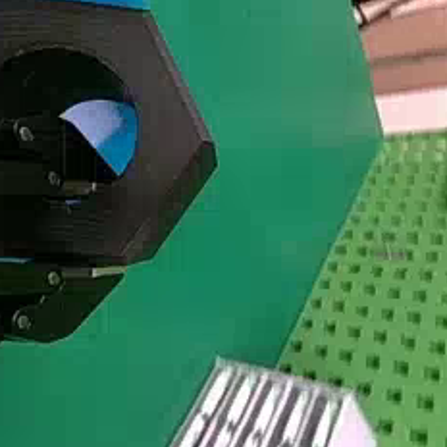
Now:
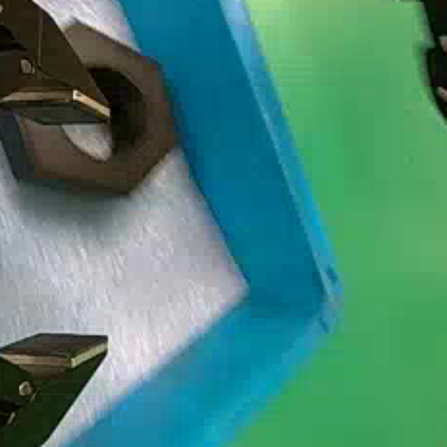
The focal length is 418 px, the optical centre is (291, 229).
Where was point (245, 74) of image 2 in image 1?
out of view
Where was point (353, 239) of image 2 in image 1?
[209, 91]
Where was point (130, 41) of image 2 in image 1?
out of view
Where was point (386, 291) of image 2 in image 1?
[245, 135]
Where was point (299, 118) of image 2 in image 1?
out of view
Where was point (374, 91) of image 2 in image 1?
out of view
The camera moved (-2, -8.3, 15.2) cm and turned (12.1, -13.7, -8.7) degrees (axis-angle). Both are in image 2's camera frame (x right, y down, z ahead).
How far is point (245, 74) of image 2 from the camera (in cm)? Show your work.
In image 1: out of view, so can't triangulate
Depth by eye ≈ 24.6 cm
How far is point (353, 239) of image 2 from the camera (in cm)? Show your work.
In image 1: (209, 91)
Lens distortion: small
With the camera's turn undone = (209, 91) rotated by (-12.1, 13.7, 8.7) degrees = (325, 182)
Shift in y = 182 - 239 = -57 px
Pixels from centre = 182 - 229 = -47 px
Depth = (focal length · move down - pixels from centre · move ahead) / shift = (418 · (-8.3) - (-47) · 15.2) / (-57) = (-3469.4 - (-714.4)) / (-57) = -2755 / (-57) = 48.3 cm
